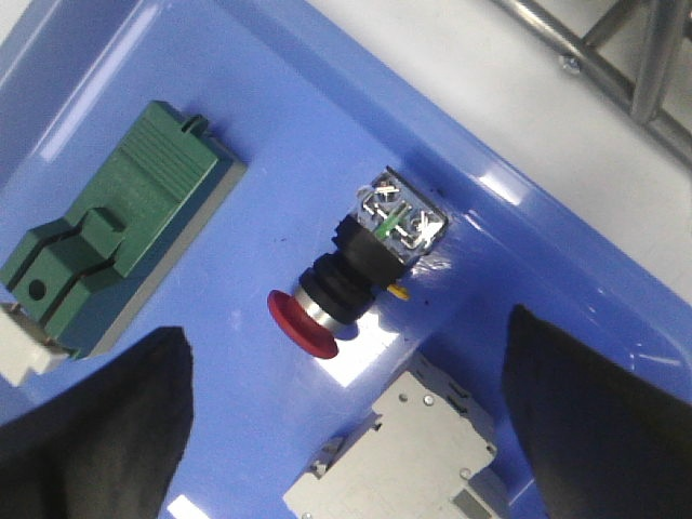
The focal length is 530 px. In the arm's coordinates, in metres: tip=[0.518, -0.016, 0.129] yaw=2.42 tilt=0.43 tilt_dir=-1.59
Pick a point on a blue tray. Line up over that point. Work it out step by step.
Blue tray: at (281, 141)
Going straight down, the gripper lands at: (415, 309)
Offset right in the image ≈ -0.062 m
Offset up in the image ≈ 0.071 m
Image right, in the arm's axes = (cos(yaw), sin(yaw)) = (cos(2.42), sin(2.42)) = (-0.751, 0.661)
Image up, in the arm's axes = (-sin(yaw), cos(yaw)) = (-0.661, -0.751)
Move = offset right * image right + offset up * image up = -0.062 * (-0.751, 0.661) + 0.071 * (-0.661, -0.751) = (0.000, -0.094) m
Goal = tip + move = (0.518, -0.016) + (0.000, -0.094) = (0.518, -0.110) m
Distance to move = sqrt(0.000^2 + (-0.094)^2) = 0.094 m
Lined up before the move (within 0.02 m)? 0.094 >= 0.02, so no
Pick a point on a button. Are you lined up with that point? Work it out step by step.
Button: at (350, 277)
Going straight down, the gripper lands at: (415, 309)
Offset right in the image ≈ -0.022 m
Offset up in the image ≈ 0.014 m
Image right, in the arm's axes = (cos(yaw), sin(yaw)) = (cos(2.42), sin(2.42)) = (-0.751, 0.661)
Image up, in the arm's axes = (-sin(yaw), cos(yaw)) = (-0.661, -0.751)
Move = offset right * image right + offset up * image up = -0.022 * (-0.751, 0.661) + 0.014 * (-0.661, -0.751) = (0.007, -0.025) m
Goal = tip + move = (0.518, -0.016) + (0.007, -0.025) = (0.525, -0.041) m
Distance to move = sqrt(0.007^2 + (-0.025)^2) = 0.026 m
Lined up (within 0.02 m)? 0.026 >= 0.02, so no
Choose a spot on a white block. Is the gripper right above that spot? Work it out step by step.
White block: at (407, 460)
Going straight down, the gripper lands at: (415, 309)
Offset right in the image ≈ 0.003 m
Offset up in the image ≈ -0.048 m
Image right, in the arm's axes = (cos(yaw), sin(yaw)) = (cos(2.42), sin(2.42)) = (-0.751, 0.661)
Image up, in the arm's axes = (-sin(yaw), cos(yaw)) = (-0.661, -0.751)
Move = offset right * image right + offset up * image up = 0.003 * (-0.751, 0.661) + (-0.048) * (-0.661, -0.751) = (0.029, 0.038) m
Goal = tip + move = (0.518, -0.016) + (0.029, 0.038) = (0.547, 0.022) m
Distance to move = sqrt(0.029^2 + 0.038^2) = 0.048 m
Lined up (within 0.02 m)? 0.048 >= 0.02, so no
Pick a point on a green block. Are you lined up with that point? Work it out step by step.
Green block: at (108, 254)
Going straight down, the gripper lands at: (415, 309)
Offset right in the image ≈ -0.122 m
Offset up in the image ≈ 0.019 m
Image right, in the arm's axes = (cos(yaw), sin(yaw)) = (cos(2.42), sin(2.42)) = (-0.751, 0.661)
Image up, in the arm's axes = (-sin(yaw), cos(yaw)) = (-0.661, -0.751)
Move = offset right * image right + offset up * image up = -0.122 * (-0.751, 0.661) + 0.019 * (-0.661, -0.751) = (0.079, -0.095) m
Goal = tip + move = (0.518, -0.016) + (0.079, -0.095) = (0.597, -0.111) m
Distance to move = sqrt(0.079^2 + (-0.095)^2) = 0.124 m
Lined up (within 0.02 m)? 0.124 >= 0.02, so no
